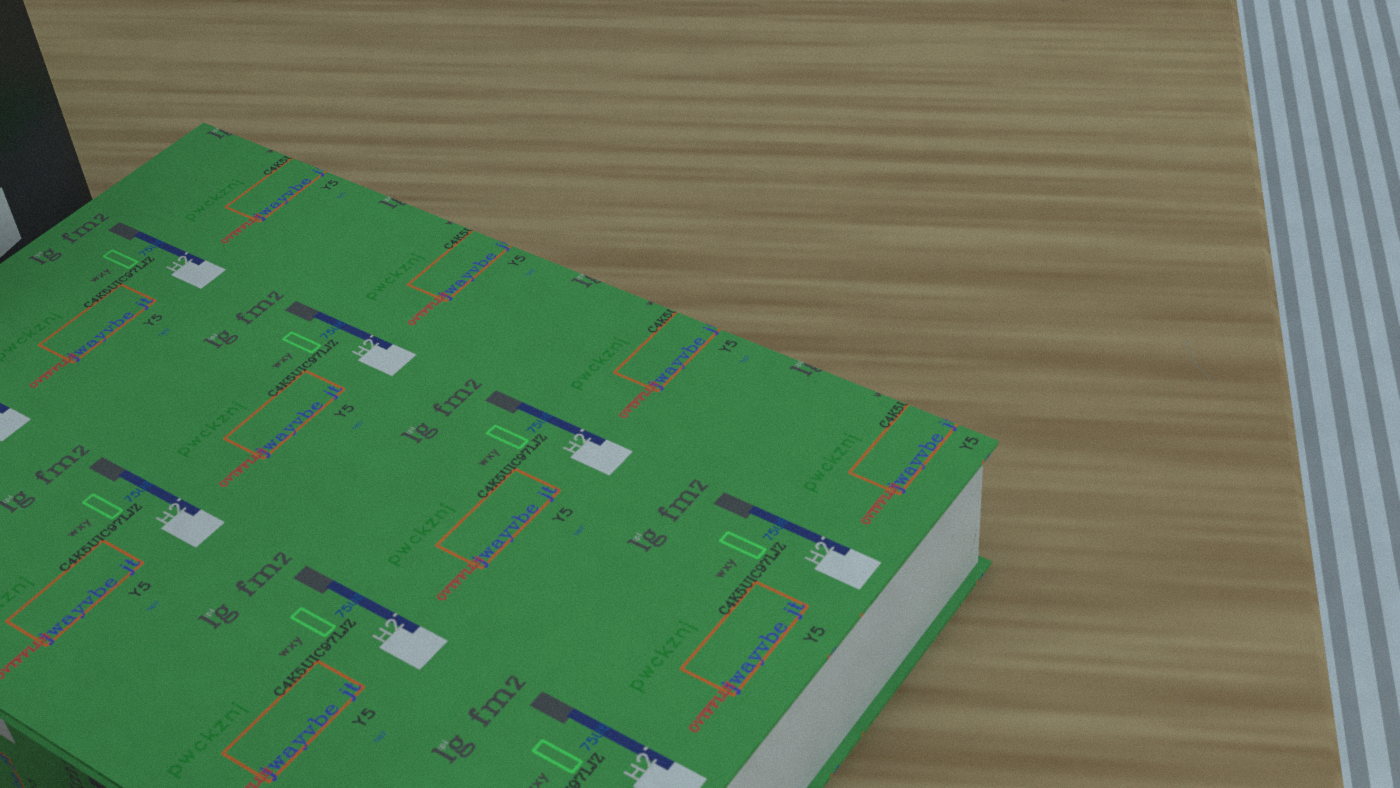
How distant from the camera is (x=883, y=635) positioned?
31.9 centimetres

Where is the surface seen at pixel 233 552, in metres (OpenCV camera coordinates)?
(-0.078, 0.027, 0.319)

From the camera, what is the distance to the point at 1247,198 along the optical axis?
425 mm

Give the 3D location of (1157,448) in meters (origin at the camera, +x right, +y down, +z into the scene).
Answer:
(0.089, 0.011, 0.369)

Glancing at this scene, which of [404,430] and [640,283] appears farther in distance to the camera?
[640,283]

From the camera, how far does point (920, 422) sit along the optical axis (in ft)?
1.089

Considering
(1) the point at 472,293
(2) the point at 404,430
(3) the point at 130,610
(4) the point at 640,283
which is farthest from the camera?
(4) the point at 640,283

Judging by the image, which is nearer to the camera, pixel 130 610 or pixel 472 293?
pixel 130 610

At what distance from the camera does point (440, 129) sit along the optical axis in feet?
1.525

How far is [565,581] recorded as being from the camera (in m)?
0.310

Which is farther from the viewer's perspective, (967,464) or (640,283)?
(640,283)

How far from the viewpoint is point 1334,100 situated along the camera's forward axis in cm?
165.0

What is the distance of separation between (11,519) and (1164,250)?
0.793ft

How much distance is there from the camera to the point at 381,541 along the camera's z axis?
1.046ft

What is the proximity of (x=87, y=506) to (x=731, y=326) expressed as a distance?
13.9 cm

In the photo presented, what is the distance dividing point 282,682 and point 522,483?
0.179 feet

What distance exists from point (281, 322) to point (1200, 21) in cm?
25.0

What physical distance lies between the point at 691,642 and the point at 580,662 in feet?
0.058

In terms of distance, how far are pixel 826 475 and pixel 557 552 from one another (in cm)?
4.8

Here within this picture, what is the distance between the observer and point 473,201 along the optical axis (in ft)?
1.451

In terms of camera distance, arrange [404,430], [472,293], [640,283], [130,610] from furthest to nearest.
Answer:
[640,283] → [472,293] → [404,430] → [130,610]

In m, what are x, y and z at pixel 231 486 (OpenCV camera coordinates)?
(-0.082, 0.016, 0.331)

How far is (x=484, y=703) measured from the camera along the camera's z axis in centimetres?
29.2
